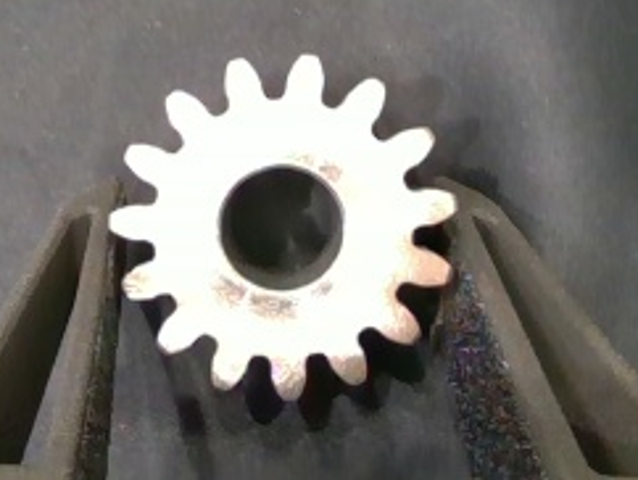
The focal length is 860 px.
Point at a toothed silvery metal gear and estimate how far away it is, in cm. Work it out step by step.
Pixel: (275, 315)
Edge pixels: (245, 62), (316, 355)
Size in pixels = sqrt((316 - 245)^2 + (355 - 62)^2) = 301 px
Actual size: about 3.8 cm
Depth = focal length * actual size / size in pixels = 860 * 3.8 / 301 = 10.9 cm
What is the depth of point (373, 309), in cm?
10.9
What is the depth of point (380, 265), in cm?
10.9
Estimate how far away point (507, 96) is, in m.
0.125
